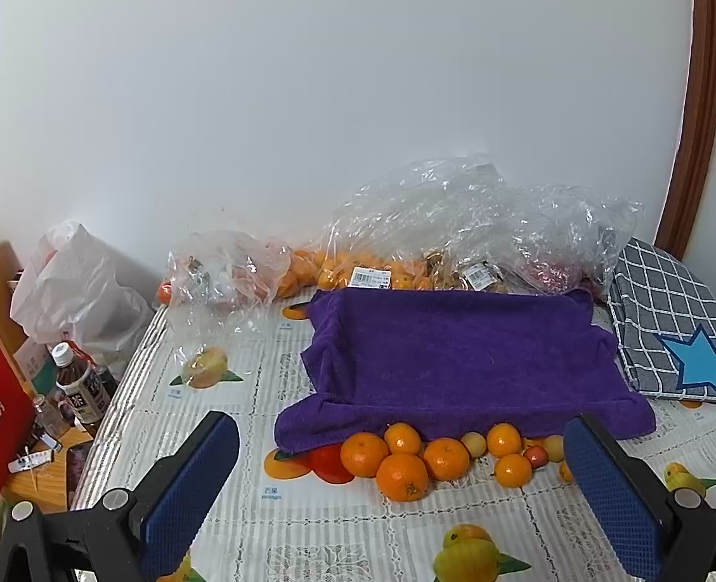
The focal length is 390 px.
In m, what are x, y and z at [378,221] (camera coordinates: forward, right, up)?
(0.588, 0.030, 0.106)

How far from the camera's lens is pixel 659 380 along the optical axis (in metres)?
0.361

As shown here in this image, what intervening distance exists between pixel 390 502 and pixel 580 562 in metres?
0.173

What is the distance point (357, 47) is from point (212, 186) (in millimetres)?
313

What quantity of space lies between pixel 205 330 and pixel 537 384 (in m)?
0.397

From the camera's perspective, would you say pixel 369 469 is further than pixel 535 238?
No

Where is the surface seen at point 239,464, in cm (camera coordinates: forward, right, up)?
(32.6, -11.4, -15.9)

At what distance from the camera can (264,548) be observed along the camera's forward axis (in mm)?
257

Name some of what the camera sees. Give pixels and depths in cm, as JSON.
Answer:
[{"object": "purple towel", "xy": [460, 357], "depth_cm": 44.8}, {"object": "fruit-print tablecloth", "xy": [344, 560], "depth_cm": 25.0}, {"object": "blue star", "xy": [705, 364], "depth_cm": 37.2}]

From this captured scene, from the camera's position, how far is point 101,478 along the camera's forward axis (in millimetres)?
294

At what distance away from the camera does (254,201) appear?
609 millimetres

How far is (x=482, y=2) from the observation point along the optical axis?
456 millimetres

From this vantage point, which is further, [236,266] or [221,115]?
[221,115]

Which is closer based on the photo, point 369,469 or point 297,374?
point 369,469

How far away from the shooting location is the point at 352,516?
0.934 feet

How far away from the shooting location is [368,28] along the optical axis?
0.481m

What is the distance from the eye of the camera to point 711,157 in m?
0.501

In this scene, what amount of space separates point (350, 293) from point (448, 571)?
0.353m
